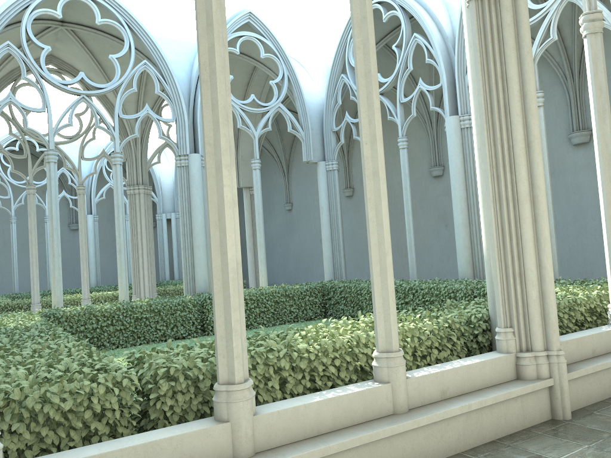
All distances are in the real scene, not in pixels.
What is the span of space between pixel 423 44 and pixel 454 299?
5417 mm

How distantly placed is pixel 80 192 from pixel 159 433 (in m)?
13.5

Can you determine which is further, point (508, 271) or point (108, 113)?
point (108, 113)

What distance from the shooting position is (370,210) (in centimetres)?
403

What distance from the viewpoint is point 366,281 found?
11647 mm

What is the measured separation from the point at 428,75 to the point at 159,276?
18.9 meters

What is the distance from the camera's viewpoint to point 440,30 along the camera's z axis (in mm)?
10895

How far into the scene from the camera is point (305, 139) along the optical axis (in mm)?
13818

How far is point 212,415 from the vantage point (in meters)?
3.58

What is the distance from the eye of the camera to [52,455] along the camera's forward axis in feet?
9.31

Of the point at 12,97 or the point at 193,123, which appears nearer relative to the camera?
the point at 12,97

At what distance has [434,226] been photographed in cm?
1668

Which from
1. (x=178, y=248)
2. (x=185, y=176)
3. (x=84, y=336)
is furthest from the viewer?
(x=178, y=248)

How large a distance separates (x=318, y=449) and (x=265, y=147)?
21870 millimetres

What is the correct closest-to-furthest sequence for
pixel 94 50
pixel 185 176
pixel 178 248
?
pixel 185 176, pixel 94 50, pixel 178 248

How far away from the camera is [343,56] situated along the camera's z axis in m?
13.6

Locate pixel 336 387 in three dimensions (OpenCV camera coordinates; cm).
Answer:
(22, 116, 387)

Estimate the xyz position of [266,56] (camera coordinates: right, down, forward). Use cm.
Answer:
(-99, -439, 1345)

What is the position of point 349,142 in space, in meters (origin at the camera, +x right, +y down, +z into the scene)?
(1.67, -3.31, 20.16)

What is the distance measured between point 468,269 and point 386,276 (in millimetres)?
6515

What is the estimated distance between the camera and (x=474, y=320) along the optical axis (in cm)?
510

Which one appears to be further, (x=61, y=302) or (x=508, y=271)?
(x=61, y=302)

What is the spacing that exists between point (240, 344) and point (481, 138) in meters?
2.98
